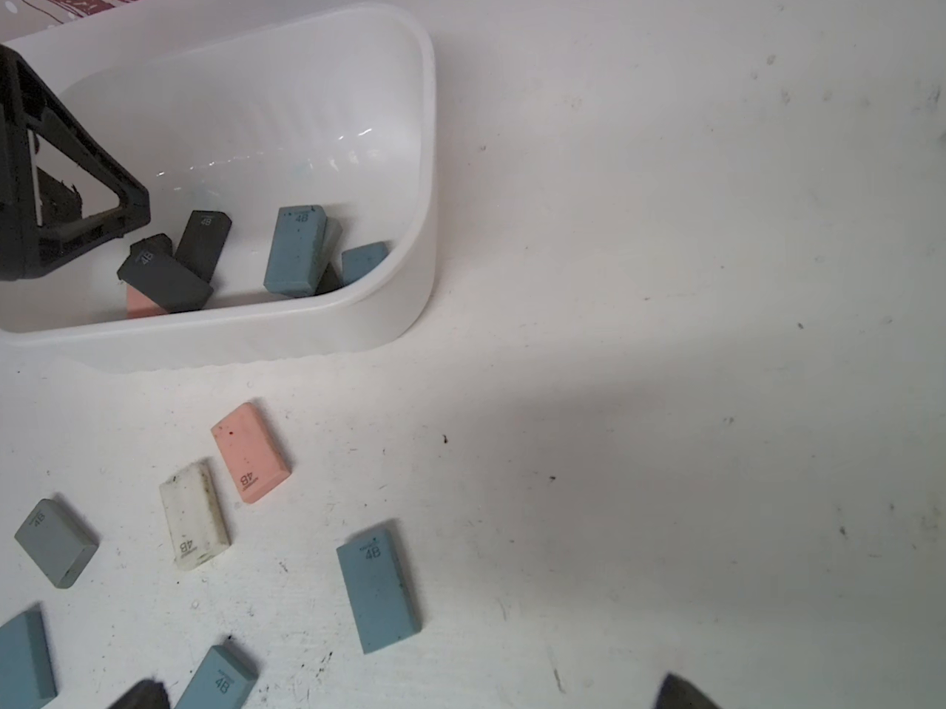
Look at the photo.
**A hand reaching in from which edge of the photo is less likely to knock the pink eraser at pixel [250, 452], left or right?**
Right.

**To push the white eraser at pixel [191, 498] off the farther of the photo's left and right edges, which side of it do I poke, left or right?**
Left.

**With pixel x growing to the right, is the blue eraser at pixel [215, 696]'s x-coordinate smaller or larger than the gripper's in the camera image?**
Smaller.

